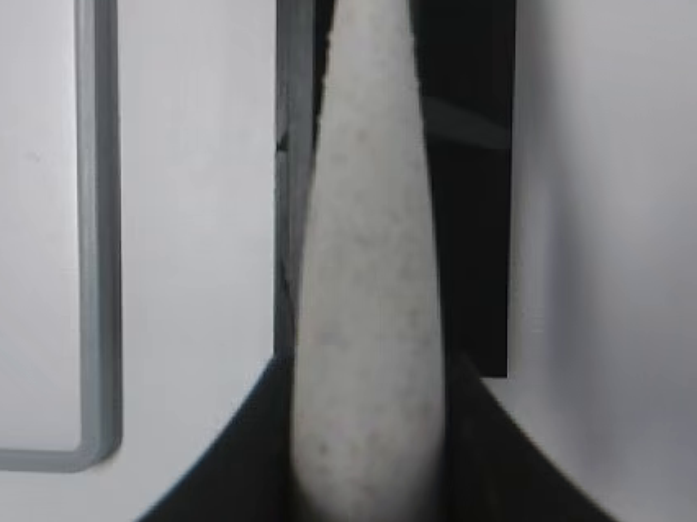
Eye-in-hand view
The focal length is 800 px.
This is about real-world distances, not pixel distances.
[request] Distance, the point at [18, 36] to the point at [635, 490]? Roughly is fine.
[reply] 26cm
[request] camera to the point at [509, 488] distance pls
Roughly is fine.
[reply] 8cm
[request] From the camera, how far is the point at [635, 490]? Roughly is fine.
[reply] 27cm
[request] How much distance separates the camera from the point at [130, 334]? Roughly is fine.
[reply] 28cm
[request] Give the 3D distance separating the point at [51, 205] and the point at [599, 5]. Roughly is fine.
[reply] 19cm
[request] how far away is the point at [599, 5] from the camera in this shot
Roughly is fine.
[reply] 25cm
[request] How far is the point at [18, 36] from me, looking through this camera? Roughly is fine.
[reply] 27cm
